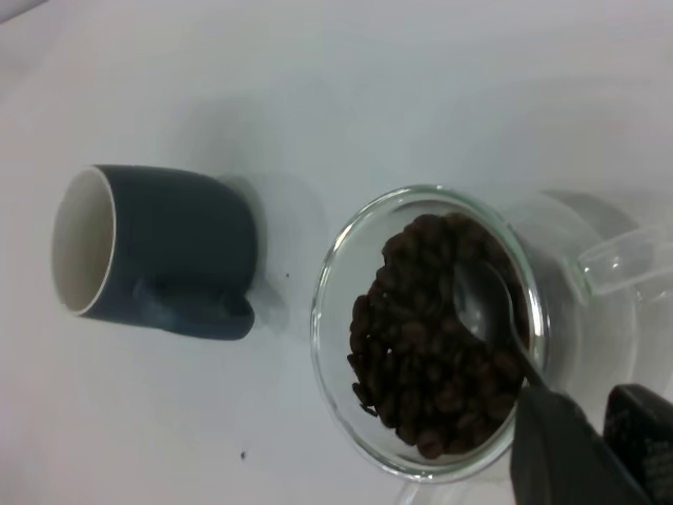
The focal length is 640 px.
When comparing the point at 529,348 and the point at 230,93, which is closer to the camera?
the point at 529,348

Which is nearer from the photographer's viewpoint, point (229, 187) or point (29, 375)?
point (229, 187)

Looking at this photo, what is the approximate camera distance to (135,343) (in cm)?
47.1

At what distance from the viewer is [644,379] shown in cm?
22.4

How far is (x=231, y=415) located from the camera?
0.383 meters

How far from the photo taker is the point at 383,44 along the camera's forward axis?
32.5cm

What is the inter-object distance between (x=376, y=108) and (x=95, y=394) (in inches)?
13.07

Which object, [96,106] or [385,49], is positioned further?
[96,106]

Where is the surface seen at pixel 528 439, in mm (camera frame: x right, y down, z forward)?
(35, 33, 116)

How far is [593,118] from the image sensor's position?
24.5cm

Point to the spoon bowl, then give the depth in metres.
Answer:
[483,305], 0.191 metres

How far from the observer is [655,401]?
0.114 m

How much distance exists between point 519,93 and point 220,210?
0.572 feet

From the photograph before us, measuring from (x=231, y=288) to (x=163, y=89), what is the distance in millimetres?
196

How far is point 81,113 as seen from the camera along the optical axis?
575mm

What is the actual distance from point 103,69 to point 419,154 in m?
0.361

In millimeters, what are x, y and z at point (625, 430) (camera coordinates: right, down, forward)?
(54, 32, 118)

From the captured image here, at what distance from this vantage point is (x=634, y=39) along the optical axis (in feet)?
0.777

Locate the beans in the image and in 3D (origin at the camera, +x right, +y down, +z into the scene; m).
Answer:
(421, 347), at (0.029, 0.029, 0.205)
